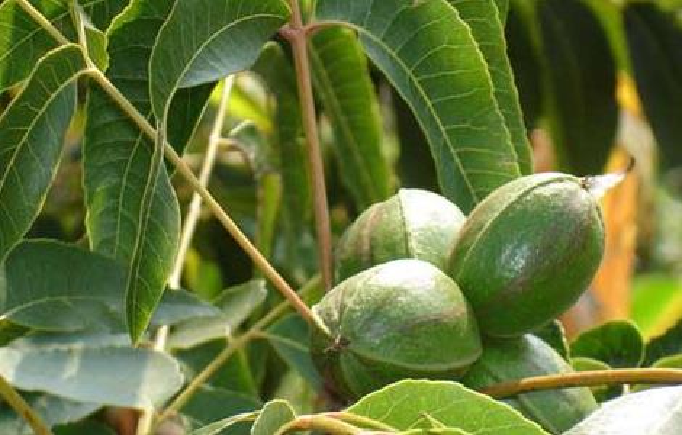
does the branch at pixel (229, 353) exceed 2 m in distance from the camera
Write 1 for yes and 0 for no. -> 0
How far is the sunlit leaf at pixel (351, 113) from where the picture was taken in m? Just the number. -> 0.68
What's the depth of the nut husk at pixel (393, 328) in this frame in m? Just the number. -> 0.53
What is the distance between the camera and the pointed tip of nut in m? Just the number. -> 0.58
